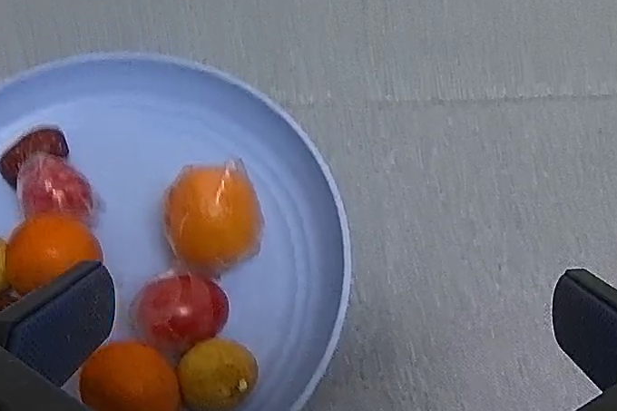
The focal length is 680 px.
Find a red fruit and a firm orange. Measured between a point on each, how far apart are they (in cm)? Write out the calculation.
Red fruit: pixel (181, 312), depth ≈ 22.5 cm
Firm orange: pixel (211, 206), depth ≈ 24.4 cm
Offset across the image ≈ 3.6 cm
Depth offset = 24.4 - 22.5 = 1.9 cm
Straight-line distance = sqrt(offset across the image^2 + depth offset^2) = sqrt(3.6^2 + 1.9^2) = 4.1 cm
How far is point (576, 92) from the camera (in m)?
0.33
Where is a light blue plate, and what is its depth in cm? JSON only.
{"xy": [136, 120], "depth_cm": 29.9}
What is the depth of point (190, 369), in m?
0.21
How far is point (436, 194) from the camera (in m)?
0.29
